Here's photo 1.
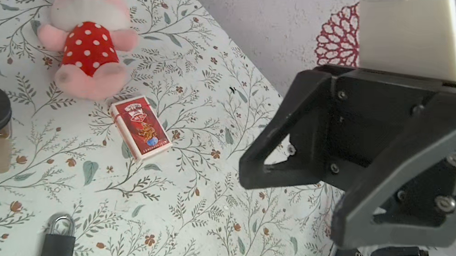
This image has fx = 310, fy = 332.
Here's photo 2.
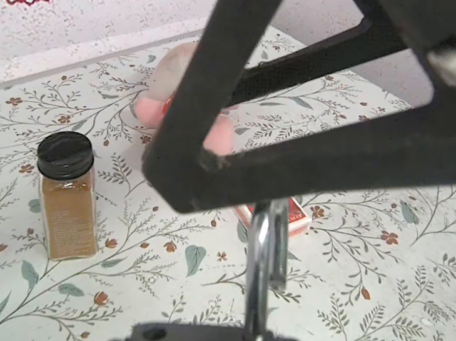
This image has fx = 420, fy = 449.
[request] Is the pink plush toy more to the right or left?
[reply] left
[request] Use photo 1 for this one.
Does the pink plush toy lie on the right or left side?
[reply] left
